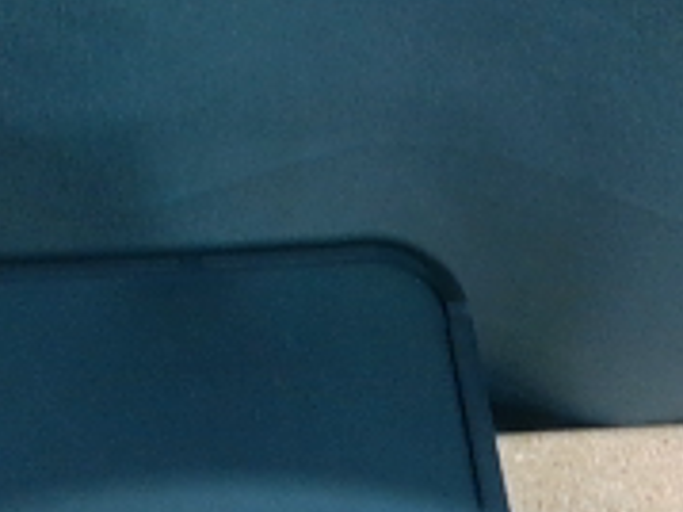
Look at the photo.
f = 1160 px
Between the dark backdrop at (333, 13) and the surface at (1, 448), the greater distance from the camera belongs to the dark backdrop at (333, 13).
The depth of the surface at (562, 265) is 45.1cm.
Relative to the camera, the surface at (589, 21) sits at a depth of 33.1cm.
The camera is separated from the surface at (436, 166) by 40.6cm.
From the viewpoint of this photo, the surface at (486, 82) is 36.3cm away.
